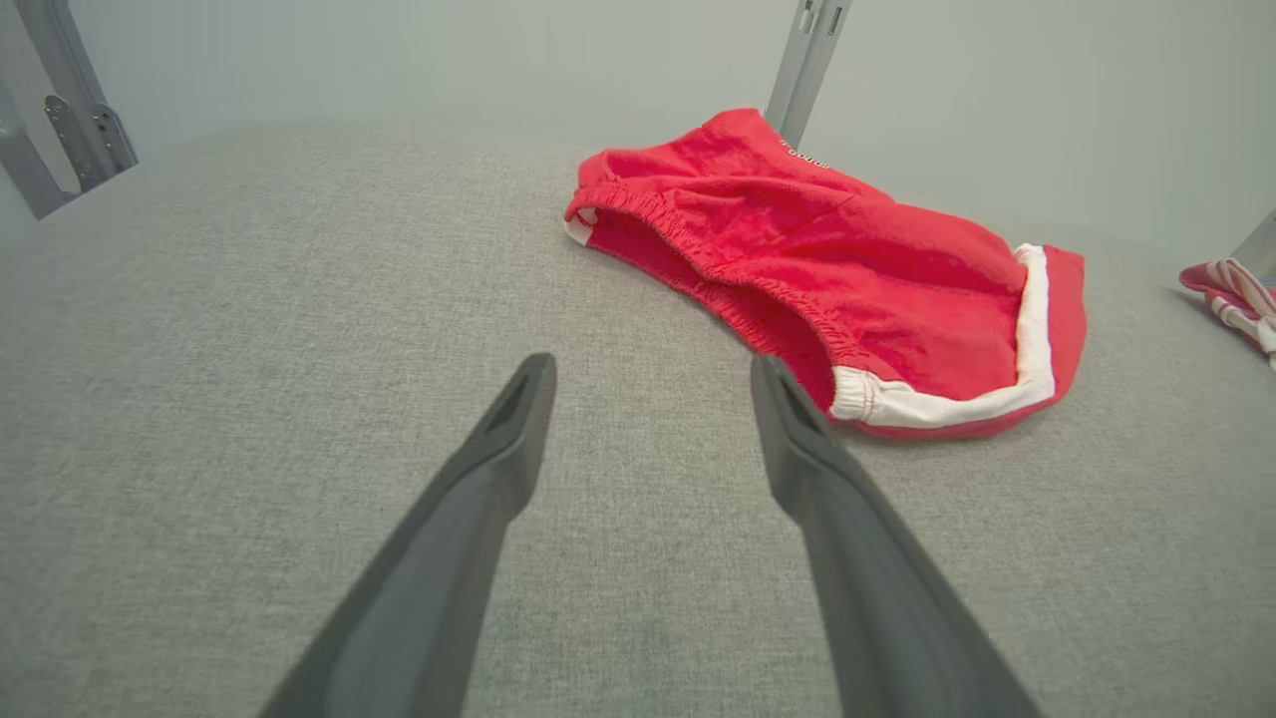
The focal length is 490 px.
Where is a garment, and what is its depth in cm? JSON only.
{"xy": [919, 320], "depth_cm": 22.5}
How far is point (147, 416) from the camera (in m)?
0.162
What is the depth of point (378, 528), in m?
0.152
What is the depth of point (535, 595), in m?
0.149
